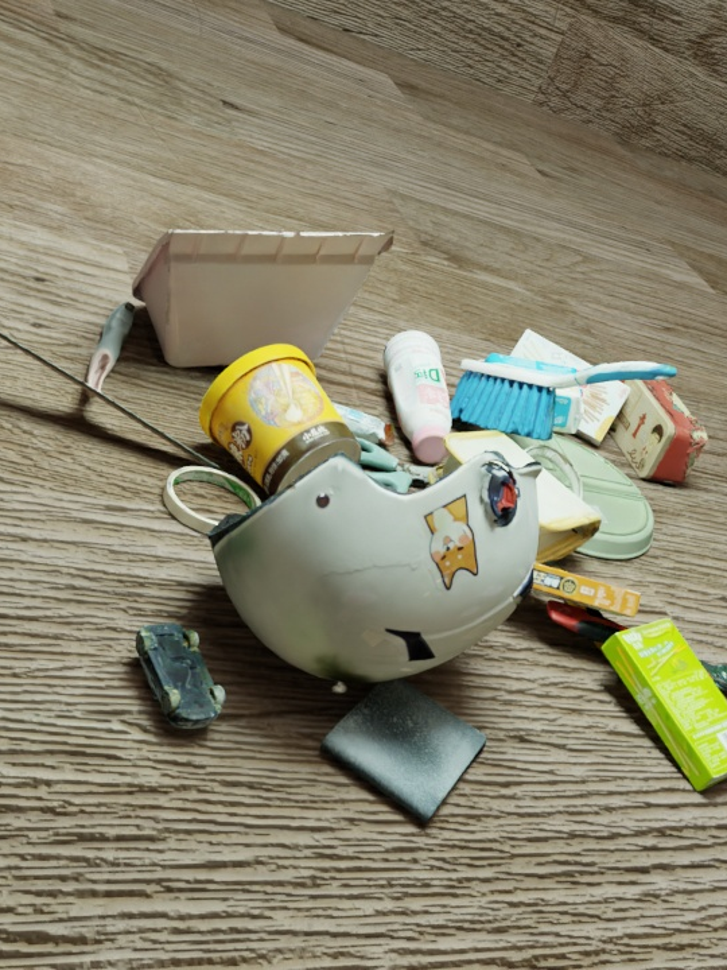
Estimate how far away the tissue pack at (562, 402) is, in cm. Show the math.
Edge pixels: (493, 352), (572, 433)
Physical size parallel to the image plane ≈ 13.7 cm
Size in the image = √((572 − 493)² + (433 − 352)²) = 113 px
Focal length ≈ 1240 px
Distance = focal length × physical size / size in the image = 1240 × 13.7 / 113 = 150.3 cm
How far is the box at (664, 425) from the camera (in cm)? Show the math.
Edge pixels: (627, 381), (692, 465)
Physical size parallel to the image plane ≈ 13.7 cm
Size in the image = √((692 − 627)² + (465 − 381)²) = 106 px
Distance = focal length × physical size / size in the image = 1240 × 13.7 / 106 = 160.3 cm
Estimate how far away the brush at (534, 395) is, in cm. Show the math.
Edge pixels: (462, 365), (675, 375)
Physical size parallel to the image plane ≈ 23.2 cm
Size in the image = √((675 − 462)² + (375 − 365)²) = 213 px
Distance = focal length × physical size / size in the image = 1240 × 23.2 / 213 = 135.1 cm
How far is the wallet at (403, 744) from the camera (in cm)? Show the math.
Edge pixels: (346, 713), (452, 791)
Physical size parallel to the image plane ≈ 10.0 cm
Size in the image = √((452 − 346)² + (791 − 713)²) = 132 px
Distance = focal length × physical size / size in the image = 1240 × 10.0 / 132 = 93.9 cm
